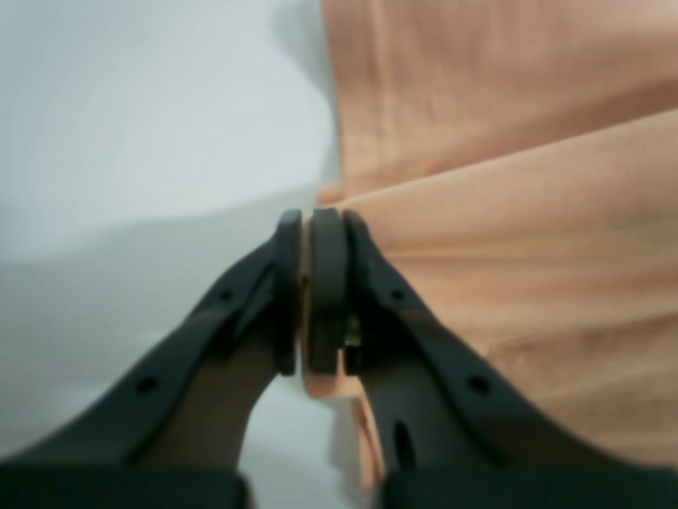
camera to the point at x=175, y=301 distance pls -> 0.202 m
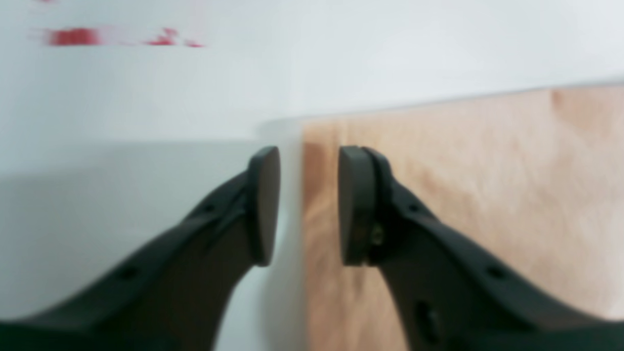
camera to the point at x=593, y=39 distance pls -> 0.136 m
